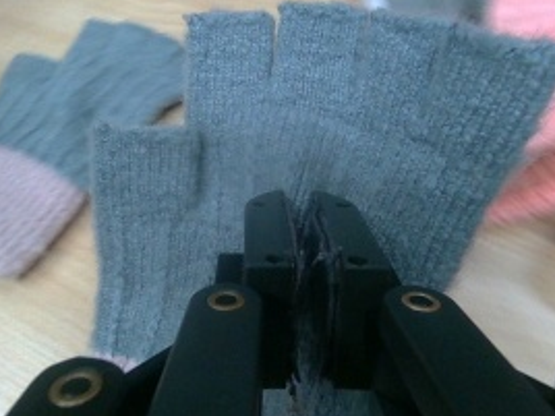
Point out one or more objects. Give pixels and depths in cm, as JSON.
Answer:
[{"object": "grey knit fingerless glove", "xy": [353, 119], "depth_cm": 10.4}]

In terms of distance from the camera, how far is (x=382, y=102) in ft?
0.333

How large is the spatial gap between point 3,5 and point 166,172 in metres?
0.276

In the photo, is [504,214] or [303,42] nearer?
[303,42]

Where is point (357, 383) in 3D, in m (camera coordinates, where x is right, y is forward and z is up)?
(0.014, 0.078, -0.031)

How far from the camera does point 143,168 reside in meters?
0.108

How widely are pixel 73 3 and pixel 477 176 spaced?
0.291 metres

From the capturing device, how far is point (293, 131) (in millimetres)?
109

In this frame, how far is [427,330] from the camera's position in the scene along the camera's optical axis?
0.213 feet

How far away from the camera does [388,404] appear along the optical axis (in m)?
0.071

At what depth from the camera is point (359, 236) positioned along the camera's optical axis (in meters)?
0.084

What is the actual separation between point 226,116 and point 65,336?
0.134 metres

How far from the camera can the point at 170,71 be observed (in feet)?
0.796

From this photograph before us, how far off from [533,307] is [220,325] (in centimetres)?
16.4

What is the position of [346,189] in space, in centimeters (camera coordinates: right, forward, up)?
(1.6, 10.6, 0.4)

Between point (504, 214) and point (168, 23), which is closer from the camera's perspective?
point (504, 214)

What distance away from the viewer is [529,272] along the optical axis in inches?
7.51

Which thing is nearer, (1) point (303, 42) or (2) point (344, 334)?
(2) point (344, 334)
